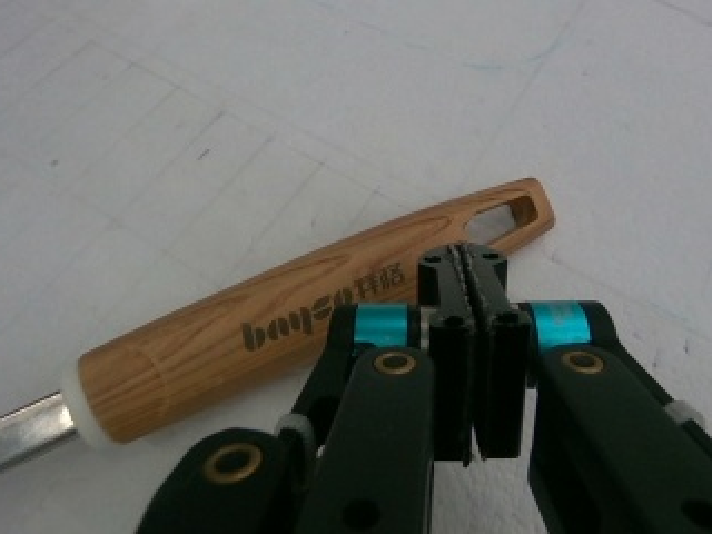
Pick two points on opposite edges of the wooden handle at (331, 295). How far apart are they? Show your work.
Actual size: about 11.7 cm
Opposite edges: (89, 404), (546, 199)
Size in pixels = sqrt((546 - 89)^2 + (404 - 199)^2) = 501 px
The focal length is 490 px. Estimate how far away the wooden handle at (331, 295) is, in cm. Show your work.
Depth = focal length * actual size / size in pixels = 490 * 11.7 / 501 = 11.4 cm
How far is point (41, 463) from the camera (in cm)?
10.7
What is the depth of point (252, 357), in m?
0.105
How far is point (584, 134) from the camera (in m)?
0.152
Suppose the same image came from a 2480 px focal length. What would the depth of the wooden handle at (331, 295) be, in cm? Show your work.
Depth = focal length * actual size / size in pixels = 2480 * 11.7 / 501 = 57.9 cm
